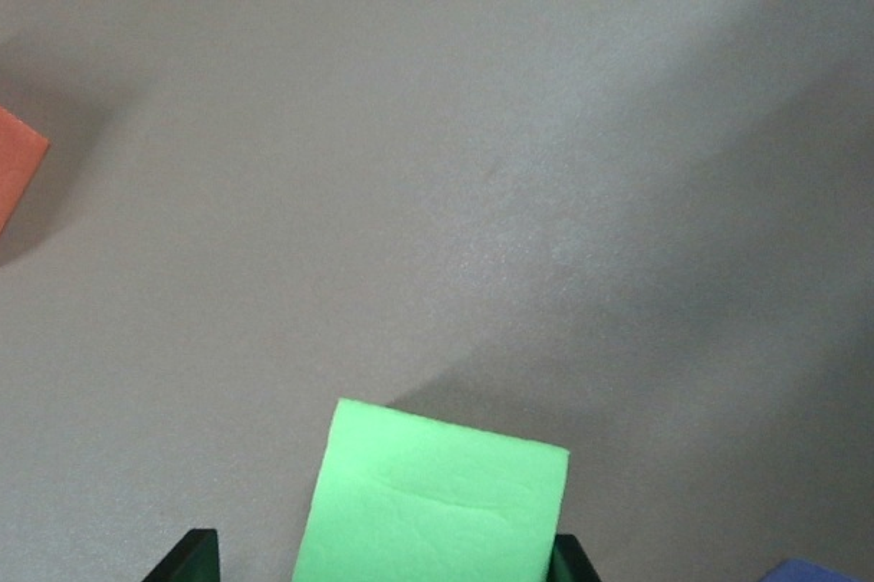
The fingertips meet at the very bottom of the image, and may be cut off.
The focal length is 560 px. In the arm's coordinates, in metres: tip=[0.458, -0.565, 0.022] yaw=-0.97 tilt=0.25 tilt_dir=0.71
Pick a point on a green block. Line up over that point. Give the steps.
Green block: pixel (421, 566)
Where the gripper would land: (383, 561)
Gap right in the image ≈ 0.012 m
Gap up in the image ≈ 0.005 m
Image right, in the arm's axes = (cos(yaw), sin(yaw)) = (cos(-0.97), sin(-0.97)) = (0.565, -0.825)
Image up, in the arm's axes = (-sin(yaw), cos(yaw)) = (0.825, 0.565)
Move = gap right × image right + gap up × image up = 0.012 × (0.565, -0.825) + 0.005 × (0.825, 0.565) = (0.011, -0.007) m
Target = tip + move = (0.458, -0.565) + (0.011, -0.007) = (0.469, -0.572) m
Distance to move = √(0.011² + (-0.007)²) = 0.013 m
Already lined up (within 0.02 m)? 0.013 < 0.02, so yes
